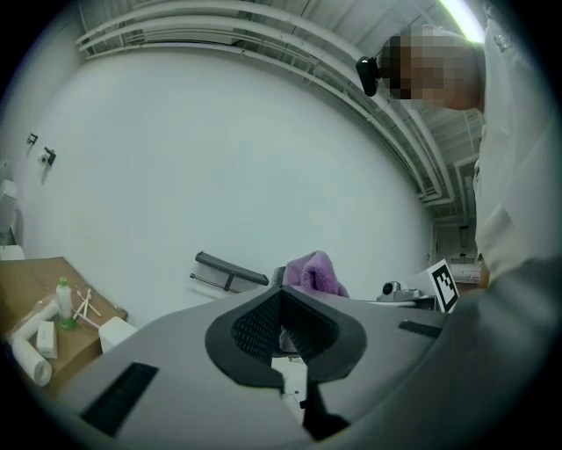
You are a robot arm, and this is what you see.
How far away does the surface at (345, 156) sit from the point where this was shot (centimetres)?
82.2
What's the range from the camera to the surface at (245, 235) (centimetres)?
55.0
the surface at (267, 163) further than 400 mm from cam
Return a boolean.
True
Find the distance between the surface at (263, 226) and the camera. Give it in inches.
22.9
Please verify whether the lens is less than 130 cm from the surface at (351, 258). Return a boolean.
True
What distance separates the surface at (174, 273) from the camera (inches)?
17.1
